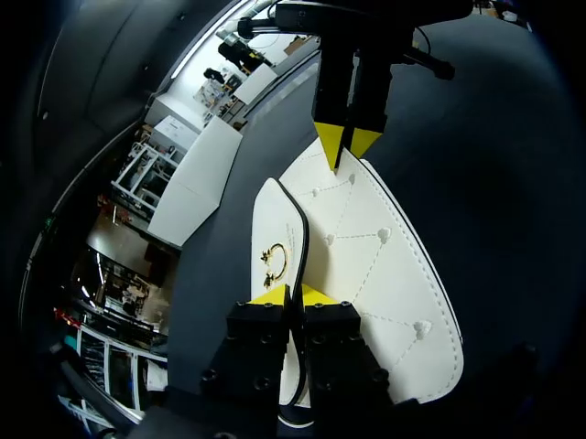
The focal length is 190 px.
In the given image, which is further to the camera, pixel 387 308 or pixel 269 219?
pixel 269 219

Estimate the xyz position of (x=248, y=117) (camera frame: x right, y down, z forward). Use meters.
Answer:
(-0.272, -0.624, 1.065)

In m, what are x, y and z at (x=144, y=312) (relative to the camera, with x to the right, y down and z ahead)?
(-2.597, 1.650, 2.346)

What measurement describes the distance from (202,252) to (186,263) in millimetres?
128

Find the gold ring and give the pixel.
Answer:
[275,263]

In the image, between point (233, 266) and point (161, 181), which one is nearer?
point (233, 266)

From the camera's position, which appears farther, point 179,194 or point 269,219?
point 179,194

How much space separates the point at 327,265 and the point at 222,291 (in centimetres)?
23.9

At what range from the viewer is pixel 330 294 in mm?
107

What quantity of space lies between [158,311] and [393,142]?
3926 millimetres

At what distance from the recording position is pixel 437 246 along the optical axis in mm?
113

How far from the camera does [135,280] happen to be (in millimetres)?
2501

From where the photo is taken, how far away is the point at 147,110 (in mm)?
3386

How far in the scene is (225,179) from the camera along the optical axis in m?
0.541

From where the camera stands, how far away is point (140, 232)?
7.799 ft

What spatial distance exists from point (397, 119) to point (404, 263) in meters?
0.202

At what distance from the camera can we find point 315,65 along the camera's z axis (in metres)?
0.615

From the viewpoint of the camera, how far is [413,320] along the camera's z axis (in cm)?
6.1
